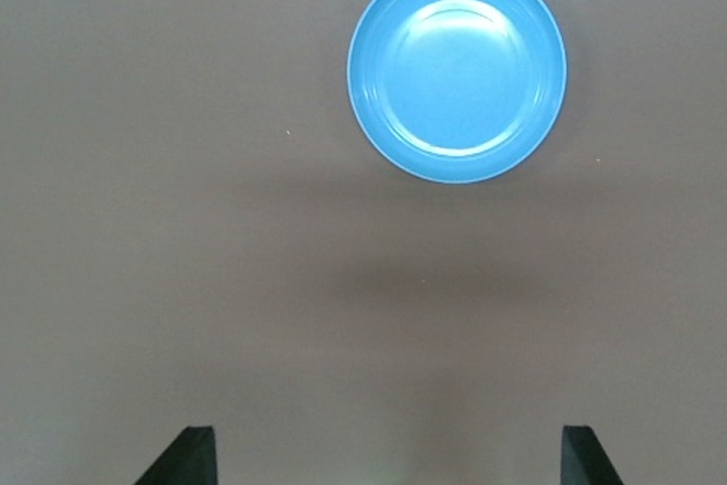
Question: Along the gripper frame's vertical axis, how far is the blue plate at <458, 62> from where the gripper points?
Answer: up 6.7 inches

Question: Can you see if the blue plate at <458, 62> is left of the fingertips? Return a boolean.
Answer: false

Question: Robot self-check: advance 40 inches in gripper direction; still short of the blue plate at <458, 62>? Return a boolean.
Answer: false

